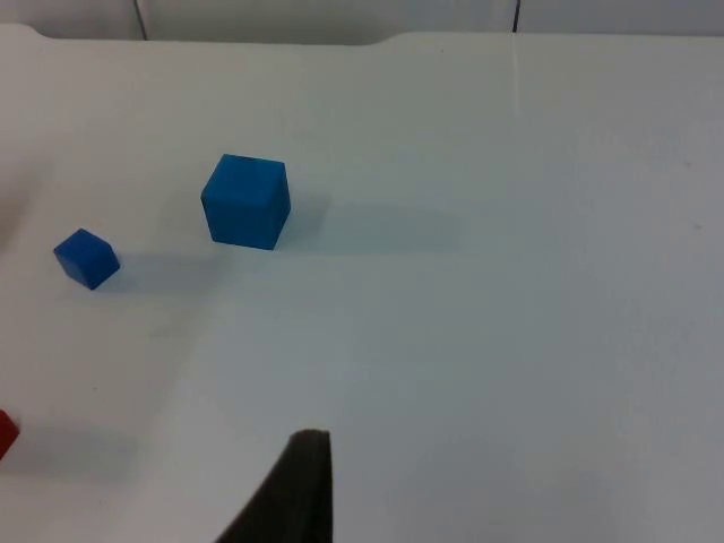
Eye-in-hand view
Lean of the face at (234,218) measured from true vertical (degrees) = 3 degrees
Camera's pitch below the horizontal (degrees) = 48 degrees
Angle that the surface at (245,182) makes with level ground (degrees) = 1 degree
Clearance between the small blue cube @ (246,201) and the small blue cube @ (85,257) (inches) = 3 inches
